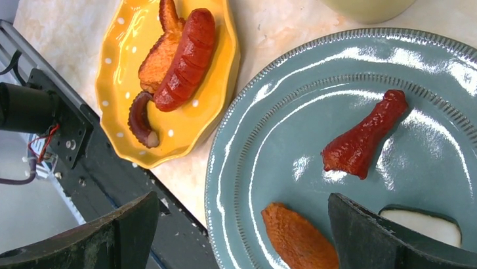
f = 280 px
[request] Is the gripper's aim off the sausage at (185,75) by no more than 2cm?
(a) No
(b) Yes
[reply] (a)
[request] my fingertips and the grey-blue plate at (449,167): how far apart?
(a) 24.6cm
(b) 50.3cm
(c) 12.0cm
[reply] (c)
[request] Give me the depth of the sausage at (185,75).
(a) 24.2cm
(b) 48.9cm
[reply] (a)
